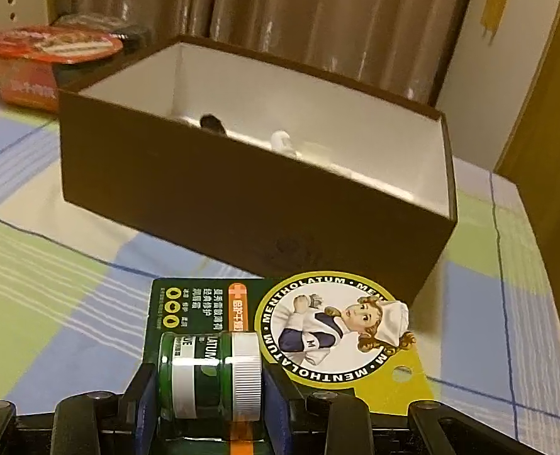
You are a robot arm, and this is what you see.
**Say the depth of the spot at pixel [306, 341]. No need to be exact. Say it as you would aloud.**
Seventeen centimetres

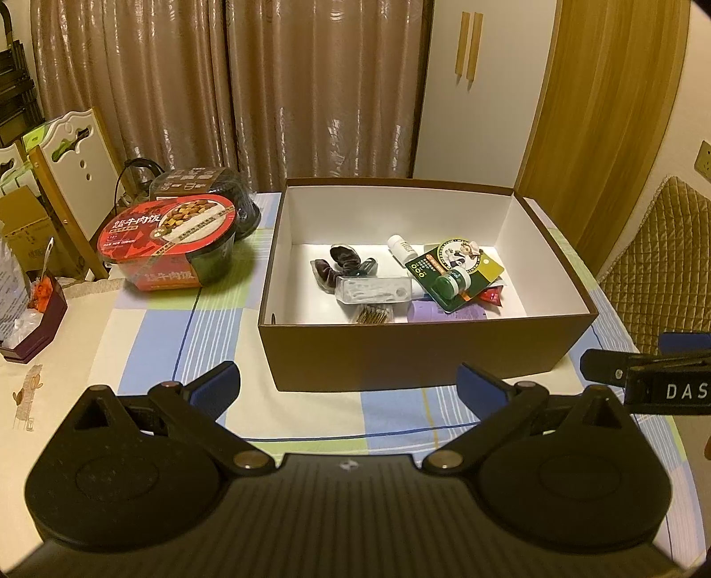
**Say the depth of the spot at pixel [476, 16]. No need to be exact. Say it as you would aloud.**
Sixty-four centimetres

